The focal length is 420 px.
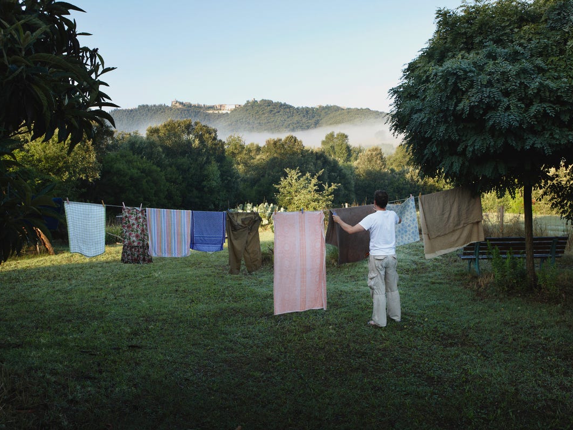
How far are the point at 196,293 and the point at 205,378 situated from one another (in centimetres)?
441

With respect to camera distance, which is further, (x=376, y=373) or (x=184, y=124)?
(x=184, y=124)

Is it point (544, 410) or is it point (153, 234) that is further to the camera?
point (153, 234)

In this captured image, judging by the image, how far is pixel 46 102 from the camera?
9.28 ft

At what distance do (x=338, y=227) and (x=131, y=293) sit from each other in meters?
4.68

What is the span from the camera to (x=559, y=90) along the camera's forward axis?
5.90 m

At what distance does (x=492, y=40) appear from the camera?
272 inches

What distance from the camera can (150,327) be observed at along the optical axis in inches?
260

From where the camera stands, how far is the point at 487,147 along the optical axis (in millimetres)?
6444

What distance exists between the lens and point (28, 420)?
375 cm

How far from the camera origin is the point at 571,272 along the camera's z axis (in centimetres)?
890

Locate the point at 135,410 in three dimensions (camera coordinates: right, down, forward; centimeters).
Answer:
(-143, 185, 405)

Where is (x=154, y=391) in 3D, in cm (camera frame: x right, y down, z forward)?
(-136, 182, 441)

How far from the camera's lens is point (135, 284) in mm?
10027

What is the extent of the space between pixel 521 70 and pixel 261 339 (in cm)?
545

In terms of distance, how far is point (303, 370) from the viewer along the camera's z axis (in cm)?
497

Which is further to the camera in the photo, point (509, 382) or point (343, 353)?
point (343, 353)

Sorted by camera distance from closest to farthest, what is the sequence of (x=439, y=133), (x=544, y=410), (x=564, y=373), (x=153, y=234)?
(x=544, y=410), (x=564, y=373), (x=439, y=133), (x=153, y=234)

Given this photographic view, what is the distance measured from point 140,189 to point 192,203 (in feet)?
30.1

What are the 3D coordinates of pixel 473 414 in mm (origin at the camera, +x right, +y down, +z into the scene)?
(1734, 1841, 3903)

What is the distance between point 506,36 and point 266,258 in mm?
8525

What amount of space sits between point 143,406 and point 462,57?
6.71m

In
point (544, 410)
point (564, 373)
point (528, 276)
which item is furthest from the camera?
point (528, 276)
